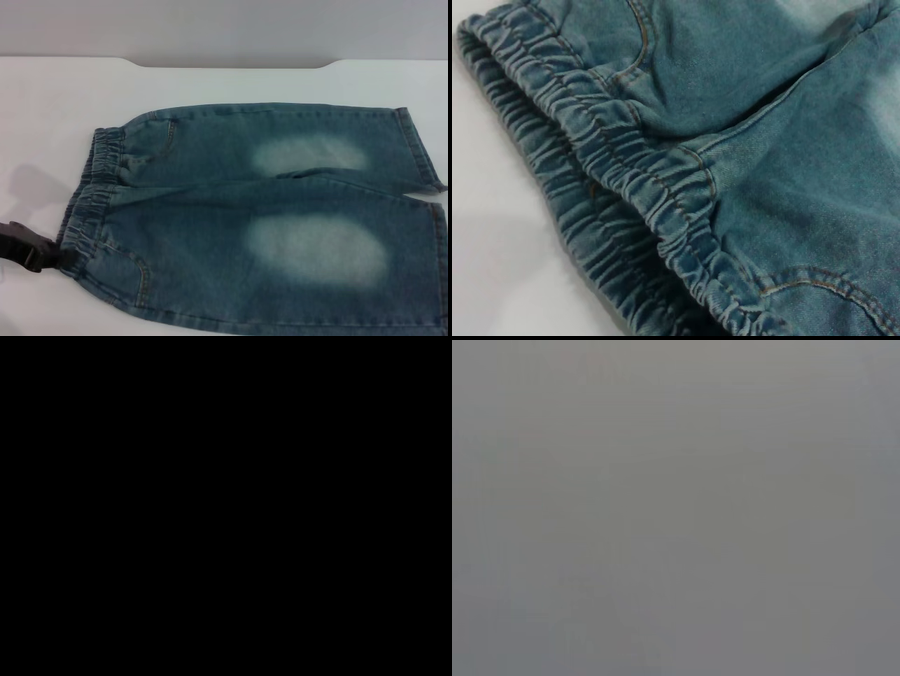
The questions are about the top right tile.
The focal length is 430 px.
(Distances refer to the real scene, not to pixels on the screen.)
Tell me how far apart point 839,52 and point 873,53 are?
0.114ft

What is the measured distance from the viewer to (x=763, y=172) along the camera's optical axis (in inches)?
10.41

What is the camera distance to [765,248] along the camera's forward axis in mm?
237

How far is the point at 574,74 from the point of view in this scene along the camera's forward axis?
226 mm

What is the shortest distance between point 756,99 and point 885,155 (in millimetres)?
115

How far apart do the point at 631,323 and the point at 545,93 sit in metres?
0.116

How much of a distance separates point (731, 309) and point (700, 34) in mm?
184

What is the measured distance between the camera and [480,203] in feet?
0.633

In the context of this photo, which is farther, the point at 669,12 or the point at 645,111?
the point at 669,12

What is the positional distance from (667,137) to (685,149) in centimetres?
1.9

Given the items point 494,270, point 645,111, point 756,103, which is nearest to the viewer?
point 494,270

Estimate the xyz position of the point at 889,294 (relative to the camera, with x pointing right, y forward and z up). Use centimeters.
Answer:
(12.4, 24.6, -7.1)

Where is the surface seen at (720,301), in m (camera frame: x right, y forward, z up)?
(0.022, 0.196, -0.060)

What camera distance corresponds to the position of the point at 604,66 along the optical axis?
244mm

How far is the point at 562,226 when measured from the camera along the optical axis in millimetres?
199

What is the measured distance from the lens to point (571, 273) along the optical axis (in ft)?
0.639

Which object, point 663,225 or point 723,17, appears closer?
point 663,225

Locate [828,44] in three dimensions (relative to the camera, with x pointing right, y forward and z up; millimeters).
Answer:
(125, 344, 101)

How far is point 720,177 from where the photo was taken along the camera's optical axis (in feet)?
0.731

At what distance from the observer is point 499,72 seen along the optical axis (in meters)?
0.219

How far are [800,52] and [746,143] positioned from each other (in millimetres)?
129

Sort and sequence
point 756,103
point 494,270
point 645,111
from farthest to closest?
point 756,103 > point 645,111 > point 494,270

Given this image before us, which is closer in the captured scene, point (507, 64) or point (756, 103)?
point (507, 64)
